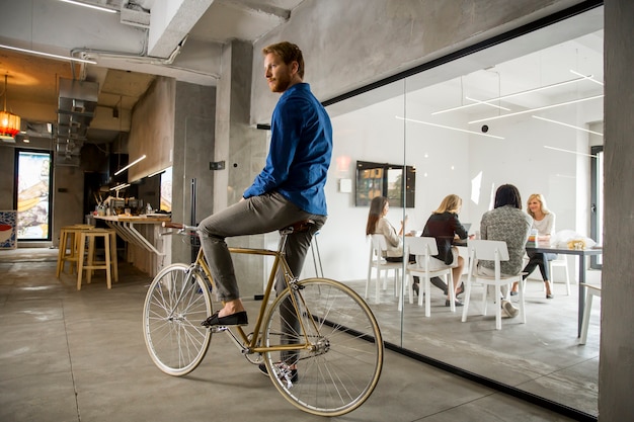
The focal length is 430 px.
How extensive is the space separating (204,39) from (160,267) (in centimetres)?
293

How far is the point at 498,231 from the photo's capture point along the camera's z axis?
238 cm

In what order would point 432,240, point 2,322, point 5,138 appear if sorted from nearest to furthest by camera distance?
point 432,240 → point 2,322 → point 5,138

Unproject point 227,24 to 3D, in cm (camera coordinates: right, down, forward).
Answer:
(-91, -189, 435)

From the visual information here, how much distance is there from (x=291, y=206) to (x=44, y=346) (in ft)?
6.79

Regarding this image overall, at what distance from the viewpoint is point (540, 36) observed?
2.10 m

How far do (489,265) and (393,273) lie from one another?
0.77 metres

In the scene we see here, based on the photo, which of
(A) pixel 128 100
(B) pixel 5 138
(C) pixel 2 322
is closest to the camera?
(C) pixel 2 322

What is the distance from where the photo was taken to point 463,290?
8.39ft

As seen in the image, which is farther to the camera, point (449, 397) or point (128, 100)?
point (128, 100)

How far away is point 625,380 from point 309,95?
168 centimetres

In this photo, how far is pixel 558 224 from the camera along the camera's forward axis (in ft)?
6.95

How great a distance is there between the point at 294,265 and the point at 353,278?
1.27 m

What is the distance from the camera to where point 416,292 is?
2854mm

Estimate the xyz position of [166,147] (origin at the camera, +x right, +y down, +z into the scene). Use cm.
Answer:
(-204, -87, 581)

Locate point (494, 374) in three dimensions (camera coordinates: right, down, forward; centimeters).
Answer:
(94, 87, 228)

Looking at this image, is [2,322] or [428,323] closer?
[428,323]

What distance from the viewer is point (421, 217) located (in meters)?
2.81

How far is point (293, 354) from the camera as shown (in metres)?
2.02

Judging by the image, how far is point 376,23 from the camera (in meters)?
2.87

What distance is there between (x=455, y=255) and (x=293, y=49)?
154cm

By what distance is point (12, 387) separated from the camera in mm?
2082

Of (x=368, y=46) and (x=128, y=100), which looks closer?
(x=368, y=46)
